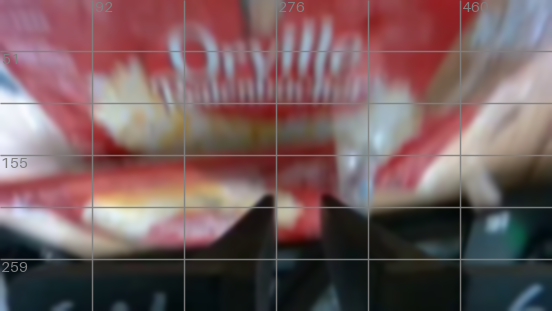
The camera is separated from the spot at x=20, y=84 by 9 centimetres.
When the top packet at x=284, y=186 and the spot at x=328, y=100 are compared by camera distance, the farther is the top packet at x=284, y=186.
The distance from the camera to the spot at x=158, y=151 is 11 centimetres.
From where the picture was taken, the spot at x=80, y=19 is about 8 centimetres away.
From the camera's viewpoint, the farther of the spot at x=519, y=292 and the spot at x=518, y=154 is the spot at x=518, y=154.
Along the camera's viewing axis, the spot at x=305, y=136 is 11 centimetres out.
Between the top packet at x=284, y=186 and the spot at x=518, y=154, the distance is 10 centimetres.
